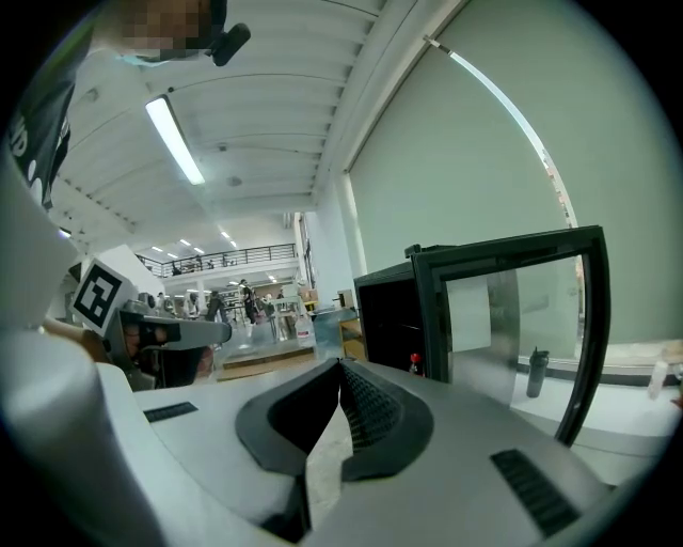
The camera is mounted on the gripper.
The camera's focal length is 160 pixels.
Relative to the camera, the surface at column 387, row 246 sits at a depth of 150 centimeters.
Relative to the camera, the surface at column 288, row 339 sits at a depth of 292 centimeters.
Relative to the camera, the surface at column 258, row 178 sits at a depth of 219 centimeters.
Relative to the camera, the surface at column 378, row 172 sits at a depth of 143 centimeters.
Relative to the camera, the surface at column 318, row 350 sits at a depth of 167 centimeters.
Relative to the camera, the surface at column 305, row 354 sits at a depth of 242 centimeters.
